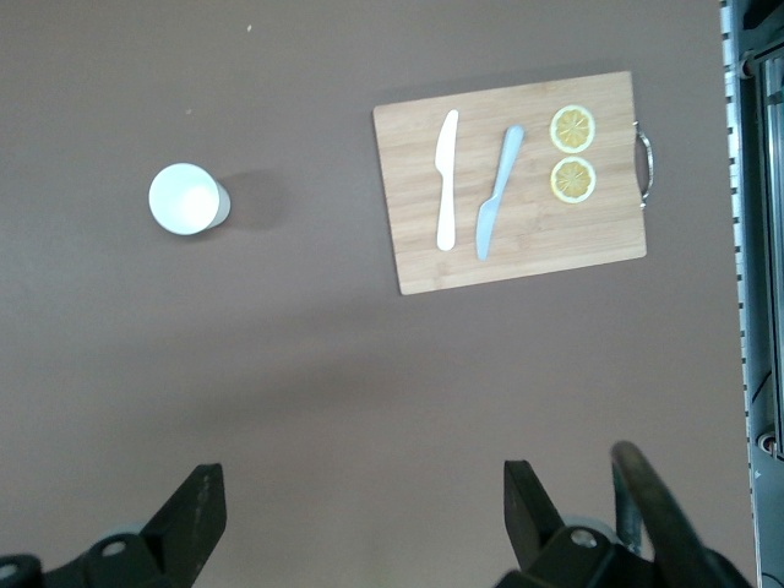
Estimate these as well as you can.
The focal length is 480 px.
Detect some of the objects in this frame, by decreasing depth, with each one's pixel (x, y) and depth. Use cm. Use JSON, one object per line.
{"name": "wooden cutting board", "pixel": [535, 233], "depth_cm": 60.9}
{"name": "yellow lemon slice", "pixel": [572, 180], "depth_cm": 60.2}
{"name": "light blue knife", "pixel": [486, 214], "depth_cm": 60.1}
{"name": "yellow lemon slice", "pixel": [572, 129], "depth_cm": 59.4}
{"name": "white knife", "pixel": [446, 141], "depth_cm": 58.8}
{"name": "white cup", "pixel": [184, 199], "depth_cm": 52.2}

